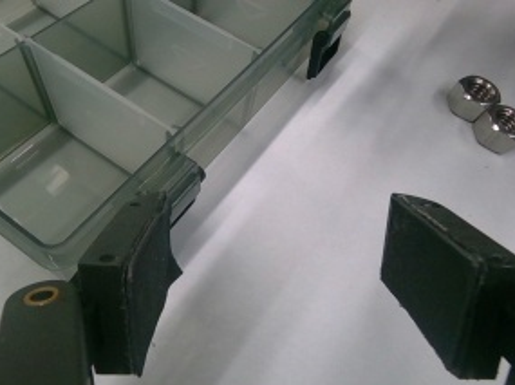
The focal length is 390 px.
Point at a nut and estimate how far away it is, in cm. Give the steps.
Position in the image: (474, 94)
Endpoints: (456, 114), (489, 81)
Size in the image = √((489 − 456)² + (114 − 81)²) = 47 px
Physical size ≈ 2.2 cm
Distance = focal length × physical size ÷ size in the image = 390 × 2.2 ÷ 47 = 18.3 cm
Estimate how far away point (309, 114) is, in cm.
18.9
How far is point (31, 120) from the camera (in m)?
0.152
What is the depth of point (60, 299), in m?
0.062
